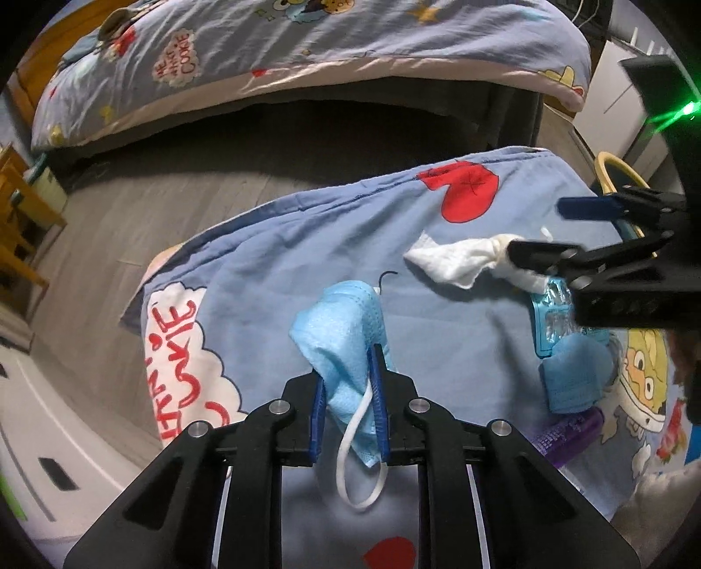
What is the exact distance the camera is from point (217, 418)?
0.138 metres

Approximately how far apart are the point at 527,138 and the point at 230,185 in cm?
66.3

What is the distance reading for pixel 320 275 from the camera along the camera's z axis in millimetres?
179

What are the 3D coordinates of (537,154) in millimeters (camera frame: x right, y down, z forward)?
(240, -173, 253)

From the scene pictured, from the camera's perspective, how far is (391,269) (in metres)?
0.185

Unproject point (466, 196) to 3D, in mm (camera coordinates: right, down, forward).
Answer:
(102, -82, 213)

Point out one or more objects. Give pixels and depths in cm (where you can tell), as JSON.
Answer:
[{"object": "tissue", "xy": [451, 262], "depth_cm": 17.2}, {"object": "purple wrapper", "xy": [565, 433]}, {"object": "bed", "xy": [306, 44]}, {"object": "blue cartoon cloth", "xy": [262, 285], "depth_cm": 17.4}, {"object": "crumpled blue face mask", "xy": [337, 324], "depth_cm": 10.5}]

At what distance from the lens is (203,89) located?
15.96 inches

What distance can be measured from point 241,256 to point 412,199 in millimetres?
136

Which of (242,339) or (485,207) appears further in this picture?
(485,207)

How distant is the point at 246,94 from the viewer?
0.412 metres

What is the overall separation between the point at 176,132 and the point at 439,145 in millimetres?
851

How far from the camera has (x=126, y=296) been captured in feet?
1.434

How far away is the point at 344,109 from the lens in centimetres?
66.4

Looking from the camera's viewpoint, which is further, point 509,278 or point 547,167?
point 547,167

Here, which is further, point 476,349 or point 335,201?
point 335,201

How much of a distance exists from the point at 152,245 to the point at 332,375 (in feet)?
2.004

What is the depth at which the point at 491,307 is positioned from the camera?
6.99 inches
